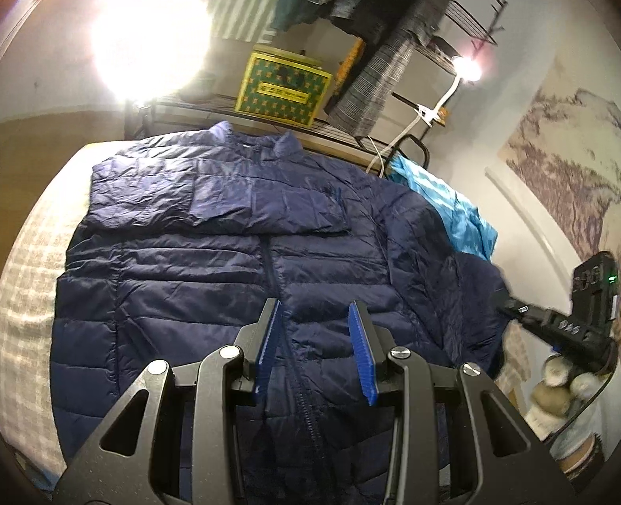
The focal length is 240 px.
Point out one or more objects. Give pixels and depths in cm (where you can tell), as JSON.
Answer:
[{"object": "navy quilted puffer jacket", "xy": [218, 272], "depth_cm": 28.6}, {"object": "sleeve", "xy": [471, 295]}, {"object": "bright lamp", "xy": [150, 46]}, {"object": "black wire rack", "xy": [202, 109]}, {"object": "light blue garment", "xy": [443, 200], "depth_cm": 51.5}, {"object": "checked bedcover", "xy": [32, 272]}]

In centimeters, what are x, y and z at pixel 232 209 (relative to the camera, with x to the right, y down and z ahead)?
(-12.0, -6.5, 35.6)

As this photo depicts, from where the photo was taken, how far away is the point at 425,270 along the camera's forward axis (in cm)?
41.9

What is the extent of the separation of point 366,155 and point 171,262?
110.4 centimetres

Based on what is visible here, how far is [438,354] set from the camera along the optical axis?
0.998 ft

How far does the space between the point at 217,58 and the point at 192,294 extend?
1.033 metres

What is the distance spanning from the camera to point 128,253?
24.8cm

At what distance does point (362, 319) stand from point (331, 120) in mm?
950

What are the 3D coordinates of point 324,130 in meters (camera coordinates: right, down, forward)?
(0.068, -0.585, 1.068)

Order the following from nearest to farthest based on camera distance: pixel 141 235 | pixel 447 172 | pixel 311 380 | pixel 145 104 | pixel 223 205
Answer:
pixel 311 380 → pixel 141 235 → pixel 223 205 → pixel 145 104 → pixel 447 172

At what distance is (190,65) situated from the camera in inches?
16.64

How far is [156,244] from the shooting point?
277 millimetres

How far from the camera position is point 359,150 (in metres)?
1.180

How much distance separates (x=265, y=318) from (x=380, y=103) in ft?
3.390

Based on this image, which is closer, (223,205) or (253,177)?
(223,205)

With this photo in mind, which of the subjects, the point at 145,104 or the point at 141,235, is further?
the point at 145,104

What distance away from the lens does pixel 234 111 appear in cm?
85.2

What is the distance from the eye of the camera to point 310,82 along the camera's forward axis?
0.800 metres
